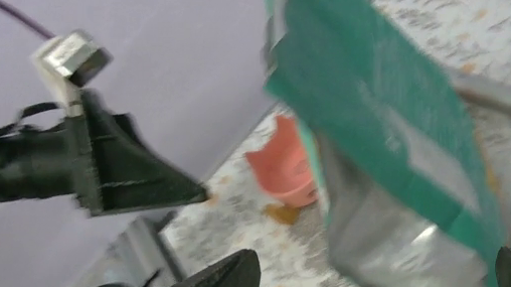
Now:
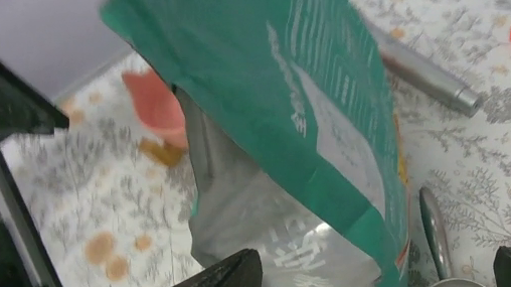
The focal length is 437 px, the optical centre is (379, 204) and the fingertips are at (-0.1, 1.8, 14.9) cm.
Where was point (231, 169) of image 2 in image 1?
[349, 190]
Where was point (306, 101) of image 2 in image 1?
[396, 128]
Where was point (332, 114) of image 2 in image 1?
[419, 137]
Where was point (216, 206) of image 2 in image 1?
[341, 225]
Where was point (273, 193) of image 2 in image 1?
[382, 210]
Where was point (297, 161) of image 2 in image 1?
[396, 173]
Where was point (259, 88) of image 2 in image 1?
[359, 123]
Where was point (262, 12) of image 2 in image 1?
[352, 71]
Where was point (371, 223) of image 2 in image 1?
[467, 220]
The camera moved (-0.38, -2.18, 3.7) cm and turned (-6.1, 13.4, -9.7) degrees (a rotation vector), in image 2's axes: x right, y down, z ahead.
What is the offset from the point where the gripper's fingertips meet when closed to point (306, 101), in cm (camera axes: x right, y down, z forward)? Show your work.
In image 1: (396, 128)
Lens distortion: small
Without the rotation = (396, 128) rotated by (6.1, -13.4, 9.7) degrees = (310, 73)
Shift in y = 73 - 101 = -28 px
Pixels from centre = 73 - 204 = -131 px
Depth = (focal length * move down - pixels from centre * move ahead) / shift = (437 * (-2.18) - (-131) * 3.7) / (-28) = (-952.66 - (-484.7)) / (-28) = -467.96 / (-28) = 16.7 cm
Right of the camera = (x - centre x) * depth / focal length = (306 - 379) * 16.7 / 437 = -2.8 cm
Down from the camera = (y - centre y) * depth / focal length = (101 - 204) * 16.7 / 437 = -3.9 cm
From the fingertips = (right, down, depth) - fingertips = (-2.8, -3.9, 16.7) - (-0.1, 1.8, 14.9) = (-2.7, -5.7, 1.8) cm
Between the fingers? no
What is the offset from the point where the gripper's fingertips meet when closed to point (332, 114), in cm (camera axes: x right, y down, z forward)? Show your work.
In image 1: (419, 137)
Lens distortion: small
Without the rotation = (419, 137) rotated by (6.1, -13.4, 9.7) degrees = (332, 87)
Shift in y = 87 - 114 = -27 px
Pixels from centre = 87 - 204 = -117 px
Depth = (focal length * move down - pixels from centre * move ahead) / shift = (437 * (-2.18) - (-117) * 3.7) / (-27) = (-952.66 - (-432.9)) / (-27) = -519.76 / (-27) = 19.3 cm
Right of the camera = (x - centre x) * depth / focal length = (332 - 379) * 19.3 / 437 = -2.1 cm
Down from the camera = (y - centre y) * depth / focal length = (114 - 204) * 19.3 / 437 = -4.0 cm
From the fingertips = (right, down, depth) - fingertips = (-2.1, -4.0, 19.3) - (-0.1, 1.8, 14.9) = (-2.0, -5.8, 4.4) cm
Between the fingers? no
